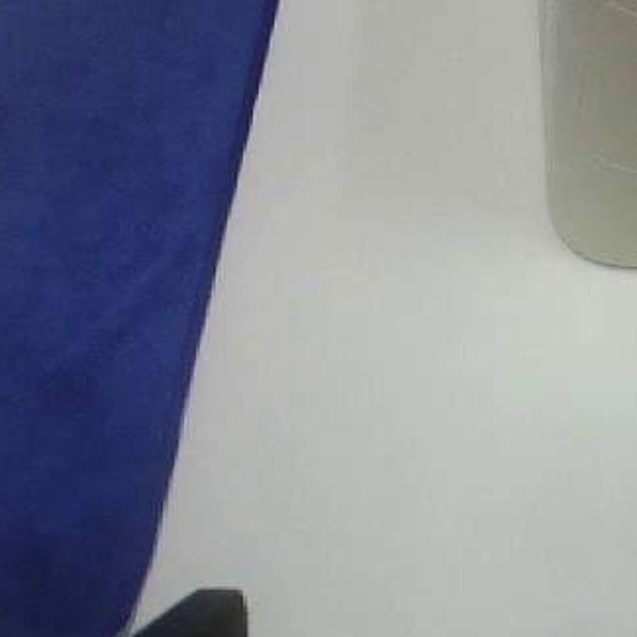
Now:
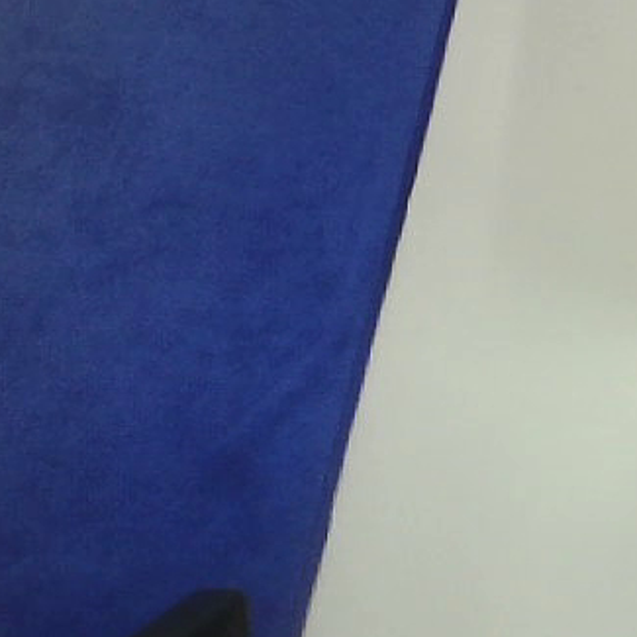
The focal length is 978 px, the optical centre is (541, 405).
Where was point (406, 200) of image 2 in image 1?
[251, 109]
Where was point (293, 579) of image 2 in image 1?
[141, 496]
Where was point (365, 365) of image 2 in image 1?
[212, 280]
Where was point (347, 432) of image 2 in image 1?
[195, 348]
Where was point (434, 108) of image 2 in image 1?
[278, 12]
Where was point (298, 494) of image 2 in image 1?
[144, 412]
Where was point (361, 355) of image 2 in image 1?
[207, 270]
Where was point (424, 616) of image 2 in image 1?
[279, 527]
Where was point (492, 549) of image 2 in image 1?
[348, 460]
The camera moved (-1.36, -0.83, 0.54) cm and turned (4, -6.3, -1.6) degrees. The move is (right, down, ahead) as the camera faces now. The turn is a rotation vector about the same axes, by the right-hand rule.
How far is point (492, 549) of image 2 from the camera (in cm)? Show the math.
Same point in image 1: (348, 460)
Lens distortion: small
With the camera's turn undone = (348, 460) rotated by (-4, 6.3, 1.6) degrees = (455, 524)
Shift in x = 455 - 492 = -37 px
Pixels from centre = 455 - 541 = -86 px
Depth = (focal length * move right - pixels from centre * move ahead) / shift = (978 * (-1.36) - (-86) * 0.54) / (-37) = (-1330.08 - (-46.44)) / (-37) = -1283.64 / (-37) = 34.7 cm
